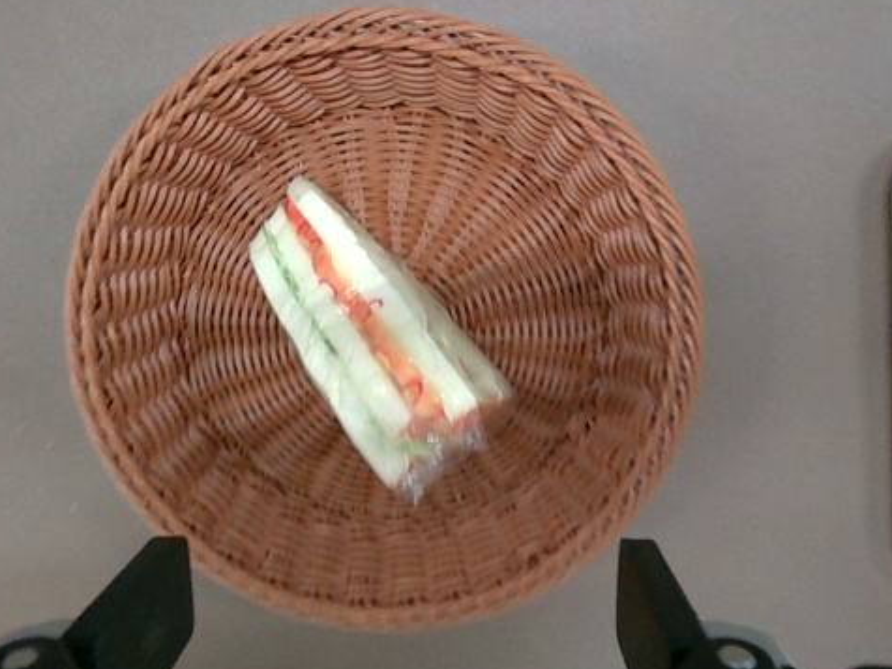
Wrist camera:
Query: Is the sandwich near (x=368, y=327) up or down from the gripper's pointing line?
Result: In the end effector's frame, the vertical direction toward the sandwich near (x=368, y=327) is up.
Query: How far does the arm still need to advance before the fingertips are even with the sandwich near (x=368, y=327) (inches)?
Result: In the pointing direction, the distance still to close between the jaws and the sandwich near (x=368, y=327) is 5.3 in.
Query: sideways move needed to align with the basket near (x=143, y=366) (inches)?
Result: The left/right gap between the gripper fingers and the basket near (x=143, y=366) measures 5.7 in to the left.
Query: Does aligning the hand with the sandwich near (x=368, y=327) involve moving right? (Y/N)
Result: N
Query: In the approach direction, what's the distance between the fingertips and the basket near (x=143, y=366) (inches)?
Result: To be level with the basket near (x=143, y=366), the gripper must still advance 7.8 in.
